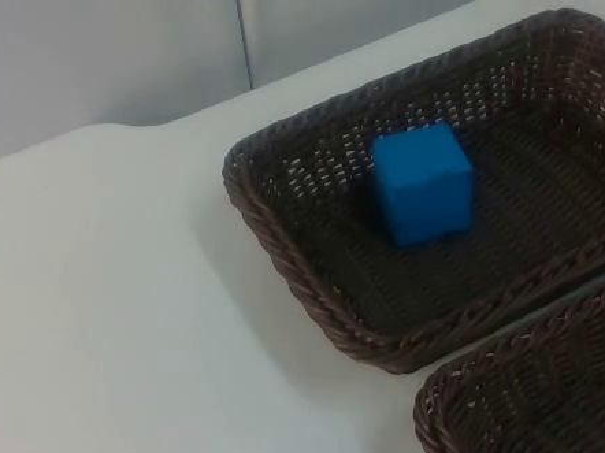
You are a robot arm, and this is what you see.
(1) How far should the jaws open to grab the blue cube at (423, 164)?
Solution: 6.0 cm
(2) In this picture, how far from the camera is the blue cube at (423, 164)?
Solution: 51.0 cm
